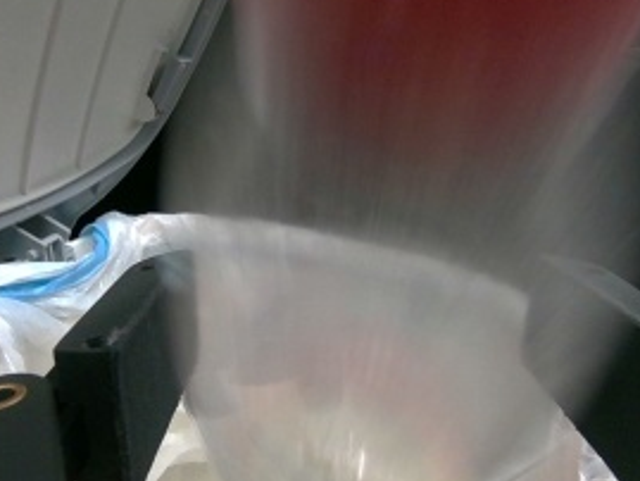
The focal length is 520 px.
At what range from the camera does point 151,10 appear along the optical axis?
0.696 feet

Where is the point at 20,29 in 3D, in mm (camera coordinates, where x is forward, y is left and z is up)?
(149, 87, 61)

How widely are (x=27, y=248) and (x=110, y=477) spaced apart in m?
0.14

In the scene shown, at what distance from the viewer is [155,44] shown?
0.756ft

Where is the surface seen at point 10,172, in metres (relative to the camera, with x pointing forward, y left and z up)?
(0.174, 0.105, 0.023)

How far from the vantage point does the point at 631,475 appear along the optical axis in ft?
0.24

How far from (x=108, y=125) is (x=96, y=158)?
1.5cm

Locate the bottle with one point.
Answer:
(384, 322)

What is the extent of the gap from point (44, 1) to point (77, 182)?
0.08m

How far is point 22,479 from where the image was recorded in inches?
2.03

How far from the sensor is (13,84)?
156mm

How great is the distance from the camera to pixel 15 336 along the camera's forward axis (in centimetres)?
16.0

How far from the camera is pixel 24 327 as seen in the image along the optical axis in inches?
6.48

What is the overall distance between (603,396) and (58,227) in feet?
0.63

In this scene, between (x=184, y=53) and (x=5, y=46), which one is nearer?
(x=5, y=46)

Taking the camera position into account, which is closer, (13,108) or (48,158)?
(13,108)

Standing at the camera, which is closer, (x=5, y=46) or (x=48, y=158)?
(x=5, y=46)

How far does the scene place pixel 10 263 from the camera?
183mm
